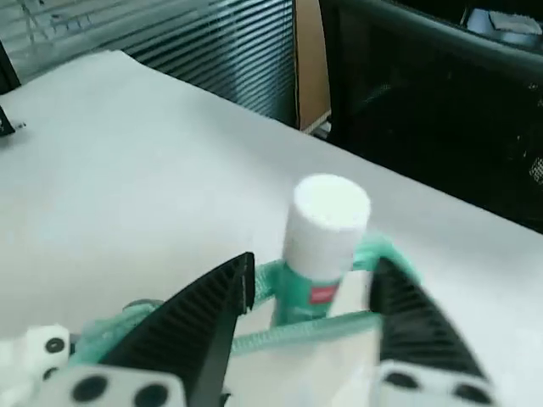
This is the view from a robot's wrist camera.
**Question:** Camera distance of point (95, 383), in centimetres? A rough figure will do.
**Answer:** 7

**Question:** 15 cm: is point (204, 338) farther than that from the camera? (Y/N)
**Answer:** N.

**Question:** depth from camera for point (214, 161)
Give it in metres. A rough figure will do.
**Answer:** 0.49

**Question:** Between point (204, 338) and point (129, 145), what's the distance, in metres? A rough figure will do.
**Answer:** 0.46

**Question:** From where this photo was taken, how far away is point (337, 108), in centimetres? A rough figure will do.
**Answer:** 60

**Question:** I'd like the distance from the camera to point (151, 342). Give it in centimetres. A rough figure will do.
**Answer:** 9

